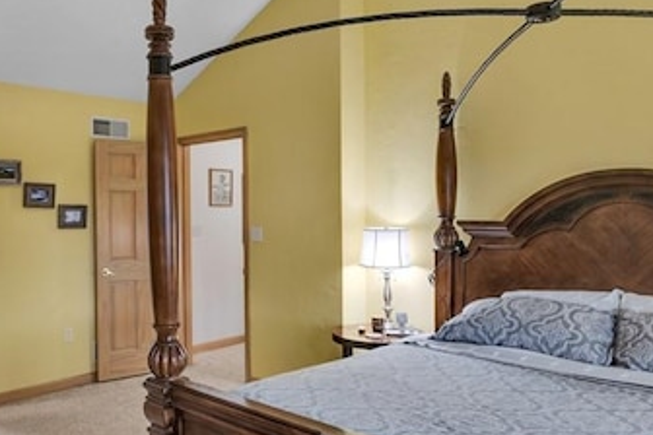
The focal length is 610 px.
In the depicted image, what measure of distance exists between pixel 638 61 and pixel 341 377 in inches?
89.6

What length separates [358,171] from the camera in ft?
14.2

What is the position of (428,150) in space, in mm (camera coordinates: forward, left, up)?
(4070, -638, 435)

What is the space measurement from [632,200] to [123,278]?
3.75 meters

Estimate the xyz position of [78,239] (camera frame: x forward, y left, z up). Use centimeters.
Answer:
(478, 205, -19)

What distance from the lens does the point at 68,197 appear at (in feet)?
15.5

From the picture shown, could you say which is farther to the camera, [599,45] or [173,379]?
[599,45]

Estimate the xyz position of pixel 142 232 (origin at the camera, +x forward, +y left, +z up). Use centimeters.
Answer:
(516, 162, -13)

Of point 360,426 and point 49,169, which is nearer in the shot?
point 360,426

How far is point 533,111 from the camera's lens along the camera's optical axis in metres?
3.66

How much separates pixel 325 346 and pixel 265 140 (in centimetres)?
160

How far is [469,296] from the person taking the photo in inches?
147

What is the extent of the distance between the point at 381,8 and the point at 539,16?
2338 millimetres

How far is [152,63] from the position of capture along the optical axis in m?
2.30

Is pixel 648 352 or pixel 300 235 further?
pixel 300 235

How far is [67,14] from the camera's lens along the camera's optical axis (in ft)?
13.0

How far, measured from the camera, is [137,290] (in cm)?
515

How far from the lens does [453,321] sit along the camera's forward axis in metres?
3.20

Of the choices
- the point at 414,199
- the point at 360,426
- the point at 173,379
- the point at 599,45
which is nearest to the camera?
the point at 360,426

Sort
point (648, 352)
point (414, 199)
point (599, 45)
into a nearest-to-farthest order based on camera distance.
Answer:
1. point (648, 352)
2. point (599, 45)
3. point (414, 199)

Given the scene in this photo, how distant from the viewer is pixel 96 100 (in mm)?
4890

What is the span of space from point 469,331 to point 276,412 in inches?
57.5

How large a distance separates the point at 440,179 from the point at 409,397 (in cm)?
178
